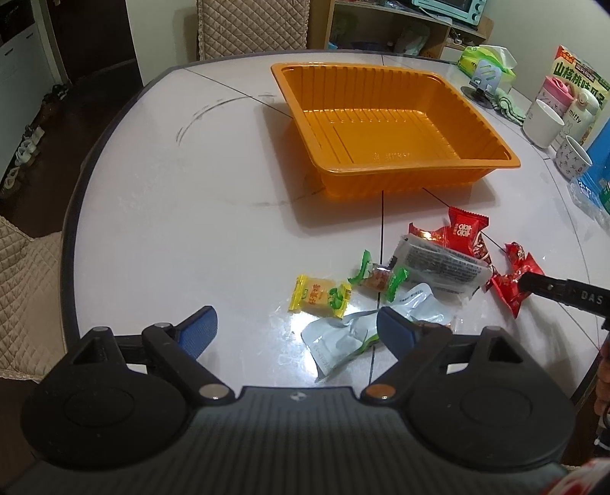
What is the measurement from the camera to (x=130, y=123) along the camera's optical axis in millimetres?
341

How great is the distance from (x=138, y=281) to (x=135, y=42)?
4.270ft

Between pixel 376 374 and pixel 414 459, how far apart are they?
7.19 inches

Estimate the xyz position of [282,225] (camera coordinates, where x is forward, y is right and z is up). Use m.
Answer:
(0.268, -0.016, 0.015)

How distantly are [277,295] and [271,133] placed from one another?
0.21m

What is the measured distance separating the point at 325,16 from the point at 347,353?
3.516ft

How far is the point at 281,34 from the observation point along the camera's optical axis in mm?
907

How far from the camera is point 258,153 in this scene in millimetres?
317

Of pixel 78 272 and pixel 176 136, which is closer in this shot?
pixel 78 272

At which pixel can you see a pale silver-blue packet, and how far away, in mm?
[343,335], 214 mm

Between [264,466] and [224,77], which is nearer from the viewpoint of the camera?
[264,466]

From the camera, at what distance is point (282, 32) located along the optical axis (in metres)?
0.90

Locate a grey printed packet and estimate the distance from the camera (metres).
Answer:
(442, 263), 0.213 metres

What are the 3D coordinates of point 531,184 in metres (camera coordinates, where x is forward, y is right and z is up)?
(0.355, 0.394, 0.096)

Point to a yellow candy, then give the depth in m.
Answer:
[318, 295], 0.217 m

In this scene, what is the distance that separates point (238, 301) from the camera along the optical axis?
22.6 centimetres

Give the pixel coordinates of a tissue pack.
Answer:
(468, 59)

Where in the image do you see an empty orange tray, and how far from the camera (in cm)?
[473, 160], 25.0 cm

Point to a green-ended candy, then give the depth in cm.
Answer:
(378,278), 22.8 cm

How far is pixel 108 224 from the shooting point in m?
0.25

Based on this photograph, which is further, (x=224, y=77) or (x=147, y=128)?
(x=224, y=77)

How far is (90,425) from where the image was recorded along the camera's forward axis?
0.124 feet

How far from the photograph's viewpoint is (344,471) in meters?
0.04
